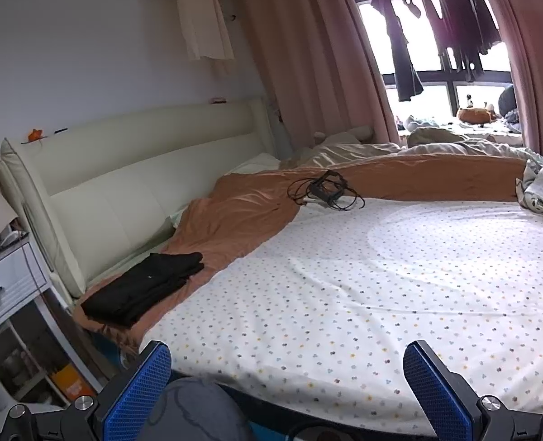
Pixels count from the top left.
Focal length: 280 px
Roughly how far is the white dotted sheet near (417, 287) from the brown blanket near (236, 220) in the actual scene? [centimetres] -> 77.4 cm.
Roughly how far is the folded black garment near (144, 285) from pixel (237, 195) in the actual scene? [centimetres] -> 62.4 cm.
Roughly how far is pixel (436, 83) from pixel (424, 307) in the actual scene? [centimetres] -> 252.4 cm.
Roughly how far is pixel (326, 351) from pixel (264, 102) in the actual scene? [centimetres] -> 202.4 cm.
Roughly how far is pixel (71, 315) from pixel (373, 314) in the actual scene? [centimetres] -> 95.0 cm.
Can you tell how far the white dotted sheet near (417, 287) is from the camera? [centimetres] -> 42.0 cm.
